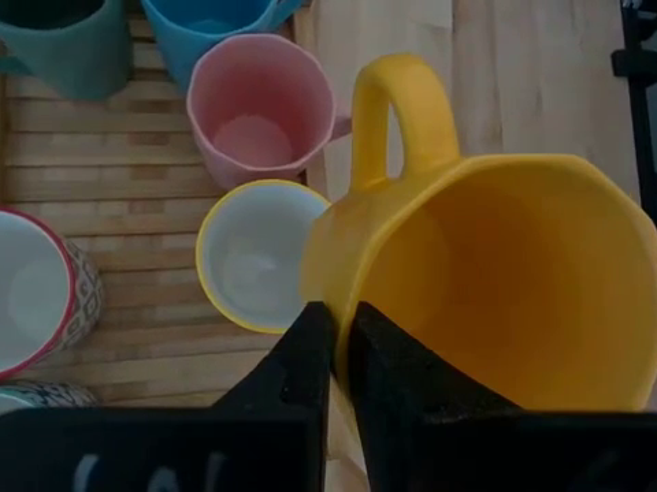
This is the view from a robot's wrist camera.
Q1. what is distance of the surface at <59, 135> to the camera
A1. 32.5 centimetres

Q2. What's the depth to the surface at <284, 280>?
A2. 25.0 centimetres

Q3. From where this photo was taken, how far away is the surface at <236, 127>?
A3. 34.5 centimetres

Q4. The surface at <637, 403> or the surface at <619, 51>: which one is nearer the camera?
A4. the surface at <637, 403>

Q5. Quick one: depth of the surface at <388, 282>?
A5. 16.9 centimetres

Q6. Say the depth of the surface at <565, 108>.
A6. 44.5 centimetres

